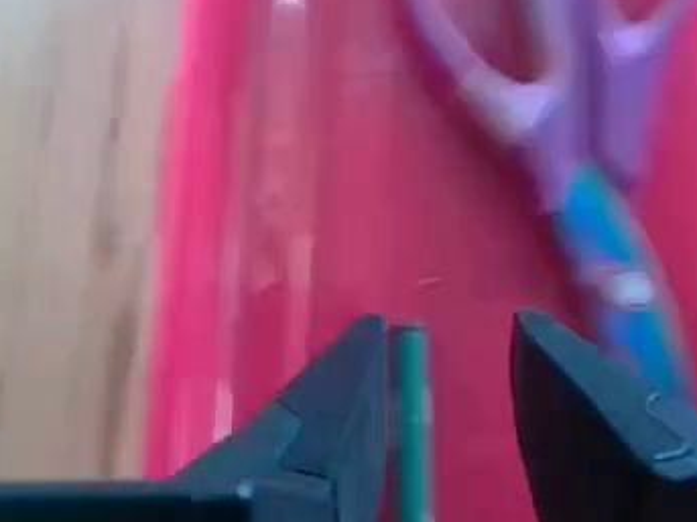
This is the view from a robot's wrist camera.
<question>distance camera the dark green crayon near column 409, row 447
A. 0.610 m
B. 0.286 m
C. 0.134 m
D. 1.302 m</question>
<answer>C</answer>
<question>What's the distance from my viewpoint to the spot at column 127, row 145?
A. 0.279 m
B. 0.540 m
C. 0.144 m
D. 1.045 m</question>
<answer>C</answer>
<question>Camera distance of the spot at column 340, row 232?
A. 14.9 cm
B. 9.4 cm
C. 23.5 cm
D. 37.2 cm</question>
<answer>A</answer>
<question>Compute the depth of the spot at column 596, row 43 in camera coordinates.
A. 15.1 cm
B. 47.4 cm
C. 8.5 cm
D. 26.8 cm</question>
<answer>A</answer>
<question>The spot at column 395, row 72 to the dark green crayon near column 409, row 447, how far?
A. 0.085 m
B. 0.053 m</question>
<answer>A</answer>
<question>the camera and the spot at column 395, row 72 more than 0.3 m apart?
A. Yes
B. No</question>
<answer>B</answer>
